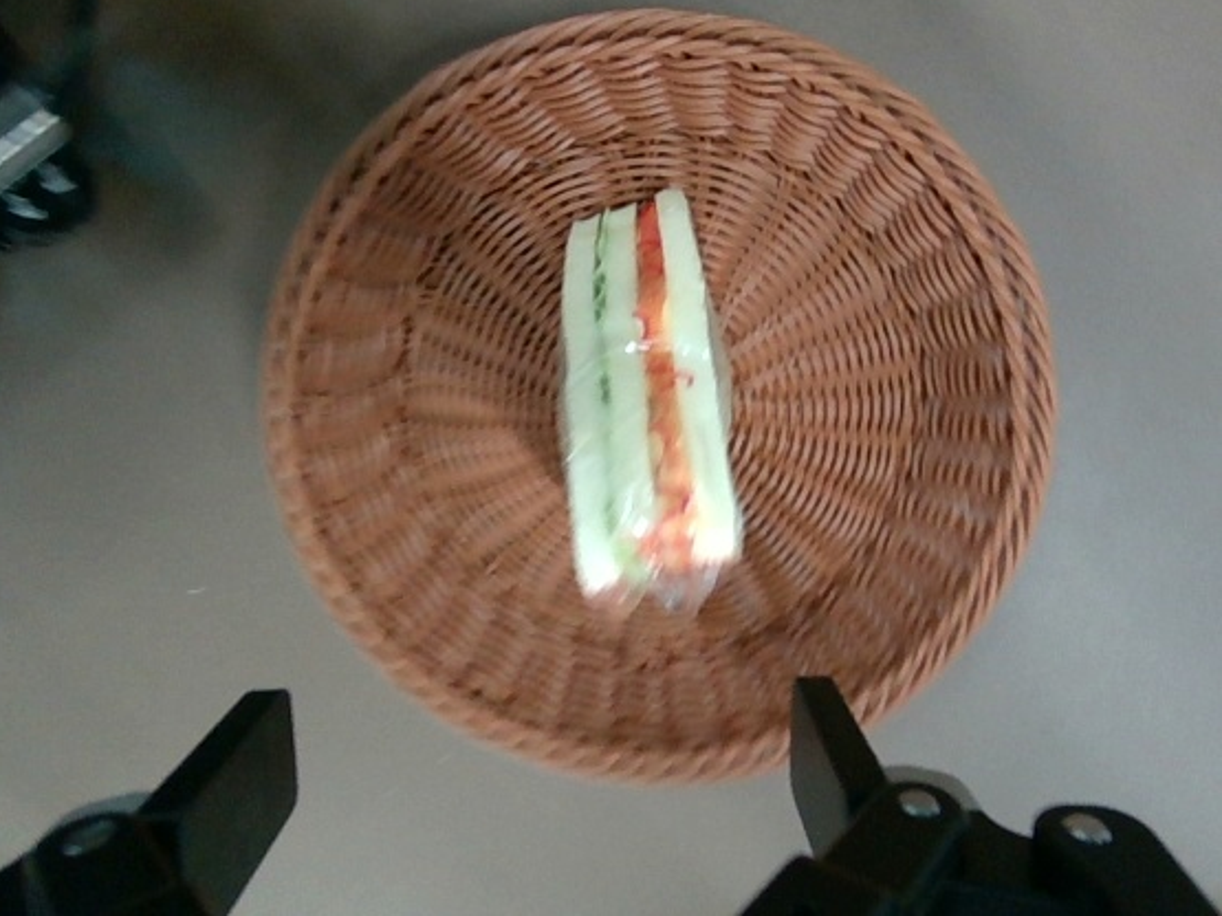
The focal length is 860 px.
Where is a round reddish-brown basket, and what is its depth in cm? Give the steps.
Position in the image: (870, 276)
Edges: (267, 358), (1051, 433)
Size in the image = √((1051 - 267)² + (433 - 358)²) = 788 px
Real size ≈ 29.3 cm
Distance = focal length · real size / size in the image = 860 · 29.3 / 788 = 32.0 cm
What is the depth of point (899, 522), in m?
0.357
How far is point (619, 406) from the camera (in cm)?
26.3
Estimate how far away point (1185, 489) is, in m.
0.375
